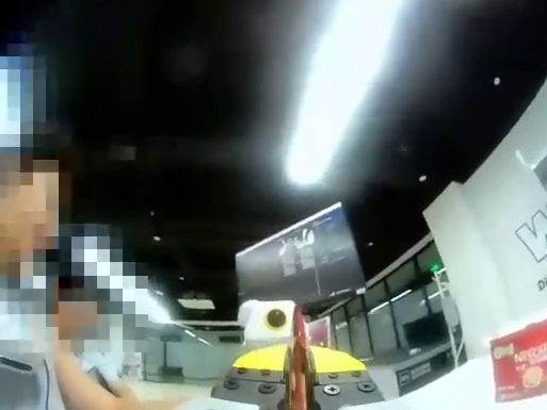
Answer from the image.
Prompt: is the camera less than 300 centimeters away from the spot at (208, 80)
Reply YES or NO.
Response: YES

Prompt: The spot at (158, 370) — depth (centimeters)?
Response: 367.6 centimeters

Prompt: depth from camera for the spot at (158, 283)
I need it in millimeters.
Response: 3883 millimeters

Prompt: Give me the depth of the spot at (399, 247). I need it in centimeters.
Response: 329.5 centimeters

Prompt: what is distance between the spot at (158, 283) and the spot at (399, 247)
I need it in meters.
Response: 4.547 meters

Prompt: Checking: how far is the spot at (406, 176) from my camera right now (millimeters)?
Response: 2210 millimeters

